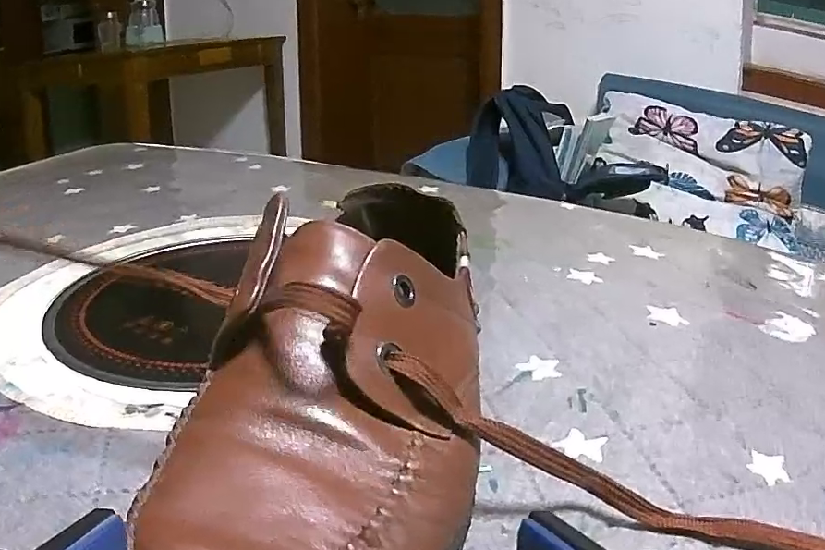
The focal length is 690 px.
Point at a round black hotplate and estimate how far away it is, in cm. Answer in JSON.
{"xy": [123, 332], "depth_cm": 39.5}
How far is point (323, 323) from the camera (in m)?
0.220
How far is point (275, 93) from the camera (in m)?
2.650
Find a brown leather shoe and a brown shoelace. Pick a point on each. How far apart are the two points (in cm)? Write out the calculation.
Brown leather shoe: pixel (302, 511), depth ≈ 17.9 cm
Brown shoelace: pixel (338, 311), depth ≈ 22.1 cm
Offset in the image plane ≈ 5.6 cm
Depth offset = 22.1 − 17.9 = 4.2 cm
Straight-line distance = √(offset in the image plane² + depth offset²) = √(5.6² + 4.2²) = 7.0 cm
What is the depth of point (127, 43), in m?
2.630
